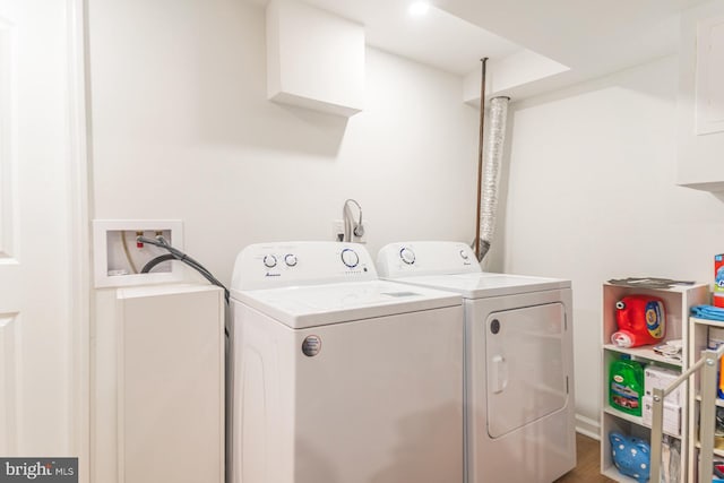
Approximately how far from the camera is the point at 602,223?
2223 millimetres

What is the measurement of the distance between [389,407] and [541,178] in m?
1.95

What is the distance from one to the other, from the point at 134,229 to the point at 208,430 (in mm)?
821

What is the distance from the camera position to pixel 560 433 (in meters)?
1.70

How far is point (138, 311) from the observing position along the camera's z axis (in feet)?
4.29

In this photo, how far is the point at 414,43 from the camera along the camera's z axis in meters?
2.18

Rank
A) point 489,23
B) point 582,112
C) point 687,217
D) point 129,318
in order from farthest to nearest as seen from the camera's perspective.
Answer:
point 582,112, point 687,217, point 489,23, point 129,318

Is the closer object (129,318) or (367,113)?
(129,318)

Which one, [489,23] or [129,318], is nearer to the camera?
[129,318]

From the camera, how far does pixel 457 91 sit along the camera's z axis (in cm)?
264

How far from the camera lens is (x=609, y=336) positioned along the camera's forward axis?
6.43ft

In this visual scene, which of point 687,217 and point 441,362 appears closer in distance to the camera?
point 441,362

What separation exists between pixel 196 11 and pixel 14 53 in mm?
677

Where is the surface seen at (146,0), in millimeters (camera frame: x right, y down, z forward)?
(-862, -964, 1539)

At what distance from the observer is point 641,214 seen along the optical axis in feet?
6.76

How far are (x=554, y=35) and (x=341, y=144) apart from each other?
111cm

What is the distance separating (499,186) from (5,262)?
8.39 ft

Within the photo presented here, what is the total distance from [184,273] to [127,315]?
36cm

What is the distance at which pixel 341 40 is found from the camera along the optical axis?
1.86 meters

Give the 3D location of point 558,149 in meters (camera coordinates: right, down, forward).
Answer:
(1.24, -0.58, 2.43)

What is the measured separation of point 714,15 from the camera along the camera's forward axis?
144 centimetres

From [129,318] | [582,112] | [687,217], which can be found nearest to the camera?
[129,318]

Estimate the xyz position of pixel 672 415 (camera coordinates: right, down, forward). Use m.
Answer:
(1.36, 0.77, 1.69)
